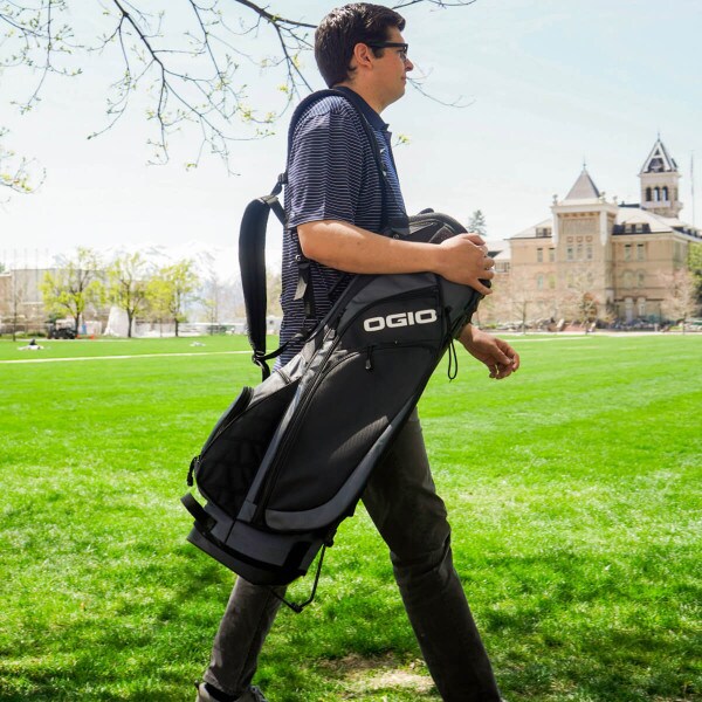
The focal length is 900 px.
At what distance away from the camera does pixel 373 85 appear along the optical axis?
2.51 metres

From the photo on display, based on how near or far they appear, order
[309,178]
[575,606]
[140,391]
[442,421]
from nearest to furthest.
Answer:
1. [309,178]
2. [575,606]
3. [442,421]
4. [140,391]

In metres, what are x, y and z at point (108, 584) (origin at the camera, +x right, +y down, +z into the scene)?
(-1.19, 1.15, 4.45)

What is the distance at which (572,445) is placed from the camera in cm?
957

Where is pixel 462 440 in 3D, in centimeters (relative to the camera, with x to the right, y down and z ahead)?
(124, 99, 1005)

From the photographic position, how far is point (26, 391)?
17.5m

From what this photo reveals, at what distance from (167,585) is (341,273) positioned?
8.63ft

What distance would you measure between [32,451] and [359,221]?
791 centimetres

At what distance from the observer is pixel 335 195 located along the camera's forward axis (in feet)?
7.46

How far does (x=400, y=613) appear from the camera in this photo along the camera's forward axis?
3.93 meters

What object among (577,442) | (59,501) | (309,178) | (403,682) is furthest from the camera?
(577,442)

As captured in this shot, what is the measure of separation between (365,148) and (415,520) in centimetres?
99

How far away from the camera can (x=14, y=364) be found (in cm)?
2875

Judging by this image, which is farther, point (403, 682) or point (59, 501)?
point (59, 501)

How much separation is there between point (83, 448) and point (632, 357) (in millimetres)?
24702

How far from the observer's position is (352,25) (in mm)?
2475

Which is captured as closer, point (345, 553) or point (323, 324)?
point (323, 324)

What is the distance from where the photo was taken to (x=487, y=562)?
4.74 m

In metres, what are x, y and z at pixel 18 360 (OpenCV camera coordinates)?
(-11.54, 0.34, 31.36)

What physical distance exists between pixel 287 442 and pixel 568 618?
213cm

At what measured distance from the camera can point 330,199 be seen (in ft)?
7.45

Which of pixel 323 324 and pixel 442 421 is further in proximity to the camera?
pixel 442 421

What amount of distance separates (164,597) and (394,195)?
102 inches
